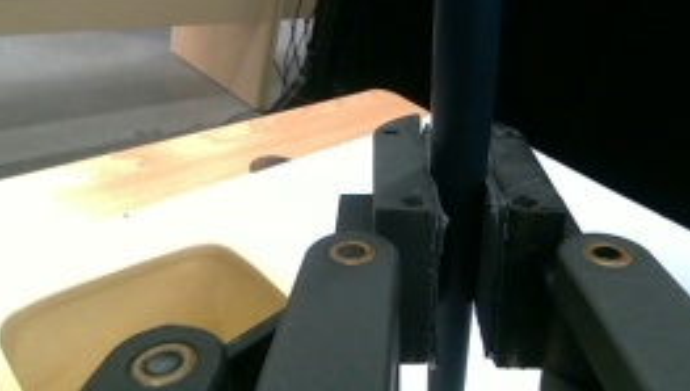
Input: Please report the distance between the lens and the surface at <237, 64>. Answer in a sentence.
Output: The z-distance from the camera to the surface at <237, 64> is 2.069 meters.
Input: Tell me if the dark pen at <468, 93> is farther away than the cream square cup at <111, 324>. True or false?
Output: false
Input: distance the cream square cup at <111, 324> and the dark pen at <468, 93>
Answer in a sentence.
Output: The real-world distance between the cream square cup at <111, 324> and the dark pen at <468, 93> is approximately 0.155 meters.
